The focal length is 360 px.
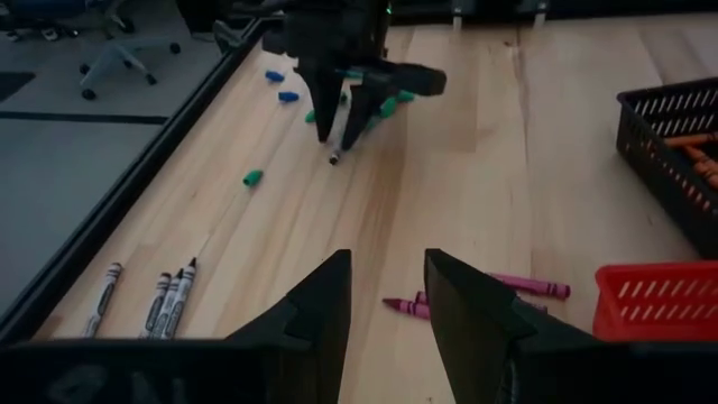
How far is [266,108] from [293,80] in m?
0.064

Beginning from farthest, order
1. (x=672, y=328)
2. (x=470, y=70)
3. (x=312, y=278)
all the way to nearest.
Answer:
(x=470, y=70)
(x=672, y=328)
(x=312, y=278)

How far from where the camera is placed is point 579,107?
1.229ft

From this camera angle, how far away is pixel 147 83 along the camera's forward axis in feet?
7.714

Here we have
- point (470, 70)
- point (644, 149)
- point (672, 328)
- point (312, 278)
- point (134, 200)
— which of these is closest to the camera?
point (312, 278)

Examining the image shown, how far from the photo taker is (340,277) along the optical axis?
84mm

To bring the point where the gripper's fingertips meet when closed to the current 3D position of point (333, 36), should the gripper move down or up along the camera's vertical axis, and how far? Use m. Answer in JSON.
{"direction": "up", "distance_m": 0.152}

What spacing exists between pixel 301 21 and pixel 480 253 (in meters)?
0.233

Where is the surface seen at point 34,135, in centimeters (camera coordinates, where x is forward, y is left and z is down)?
(213.6, 194.4, -41.6)

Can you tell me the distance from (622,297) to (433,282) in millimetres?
185

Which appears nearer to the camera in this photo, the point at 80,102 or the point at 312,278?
the point at 312,278

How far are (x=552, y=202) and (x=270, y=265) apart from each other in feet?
0.799

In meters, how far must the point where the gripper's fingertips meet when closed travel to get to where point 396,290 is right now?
0.174

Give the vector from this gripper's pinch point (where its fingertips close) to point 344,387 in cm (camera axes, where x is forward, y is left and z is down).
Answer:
(12.8, 2.1, 10.1)

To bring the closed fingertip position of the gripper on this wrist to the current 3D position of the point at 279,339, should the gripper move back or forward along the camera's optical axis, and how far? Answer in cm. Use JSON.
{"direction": "back", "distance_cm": 5.3}

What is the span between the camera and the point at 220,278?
1.002ft

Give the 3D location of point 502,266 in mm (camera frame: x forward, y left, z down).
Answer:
(276, -107, 46)

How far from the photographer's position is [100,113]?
2.182m

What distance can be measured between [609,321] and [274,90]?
0.438 metres

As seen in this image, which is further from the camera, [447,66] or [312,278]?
[447,66]

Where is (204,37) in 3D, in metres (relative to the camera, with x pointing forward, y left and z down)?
(2.688, 1.169, -1.250)

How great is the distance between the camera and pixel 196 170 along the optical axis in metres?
0.401

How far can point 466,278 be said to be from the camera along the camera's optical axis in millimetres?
84

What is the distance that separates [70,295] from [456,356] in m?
0.365

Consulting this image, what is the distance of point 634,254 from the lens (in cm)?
26.6

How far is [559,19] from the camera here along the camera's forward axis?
0.491m

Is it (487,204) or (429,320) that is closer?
(429,320)
